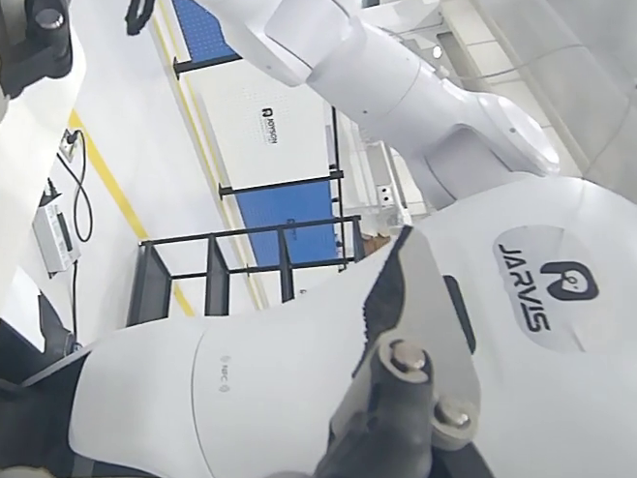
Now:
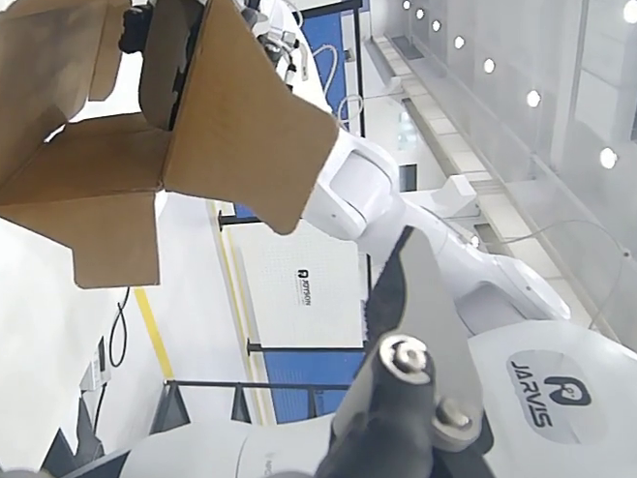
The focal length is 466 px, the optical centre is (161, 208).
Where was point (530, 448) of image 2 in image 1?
[524, 362]
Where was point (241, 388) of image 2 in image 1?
[214, 238]
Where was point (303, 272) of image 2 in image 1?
[267, 110]
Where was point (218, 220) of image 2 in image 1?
[173, 68]
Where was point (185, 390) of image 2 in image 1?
[161, 247]
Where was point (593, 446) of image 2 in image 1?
[599, 351]
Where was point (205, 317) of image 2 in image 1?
[171, 173]
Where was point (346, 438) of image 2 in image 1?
on the gripper
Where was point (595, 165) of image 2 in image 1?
out of view
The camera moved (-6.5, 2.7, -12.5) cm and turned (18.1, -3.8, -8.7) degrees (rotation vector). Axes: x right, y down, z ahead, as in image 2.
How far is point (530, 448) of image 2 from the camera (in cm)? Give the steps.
Same point in image 1: (524, 362)
Lens distortion: too large to triangulate
Depth by eye: about 35.5 cm
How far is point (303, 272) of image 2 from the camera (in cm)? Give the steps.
Same point in image 1: (267, 110)
Lens distortion: small
Without the rotation = (267, 110) rotated by (-18.1, 3.8, 8.7) degrees = (301, 278)
Disparity in y = 278 - 272 = 6 px, too small to triangulate
Depth by eye: about 382.4 cm
